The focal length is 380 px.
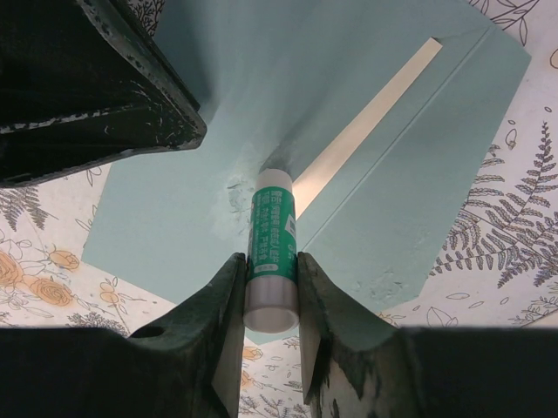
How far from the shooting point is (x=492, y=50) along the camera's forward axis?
0.468ft

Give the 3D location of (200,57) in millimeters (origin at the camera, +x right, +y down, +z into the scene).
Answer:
(-33, -62, 155)

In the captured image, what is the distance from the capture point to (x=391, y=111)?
6.29 inches

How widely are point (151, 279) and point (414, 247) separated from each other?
0.523ft

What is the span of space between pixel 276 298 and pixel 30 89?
9.5 cm

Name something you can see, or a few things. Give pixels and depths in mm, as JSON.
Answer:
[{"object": "letter", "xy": [371, 110], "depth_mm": 160}, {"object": "green-and-white glue stick", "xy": [270, 235], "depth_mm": 143}]

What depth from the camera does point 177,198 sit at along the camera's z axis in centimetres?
19.8

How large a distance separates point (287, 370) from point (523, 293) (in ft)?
0.546

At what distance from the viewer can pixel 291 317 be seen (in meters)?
0.125

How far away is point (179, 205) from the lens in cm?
20.1

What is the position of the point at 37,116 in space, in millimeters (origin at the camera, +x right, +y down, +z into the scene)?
(-67, -26, 102)

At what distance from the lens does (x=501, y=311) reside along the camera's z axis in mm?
222

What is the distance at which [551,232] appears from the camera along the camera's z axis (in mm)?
187

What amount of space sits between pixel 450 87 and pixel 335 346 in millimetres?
130

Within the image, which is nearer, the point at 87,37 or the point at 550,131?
the point at 87,37

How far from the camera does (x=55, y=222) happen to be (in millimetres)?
218

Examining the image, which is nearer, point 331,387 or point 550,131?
point 331,387

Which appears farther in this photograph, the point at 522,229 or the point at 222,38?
the point at 522,229
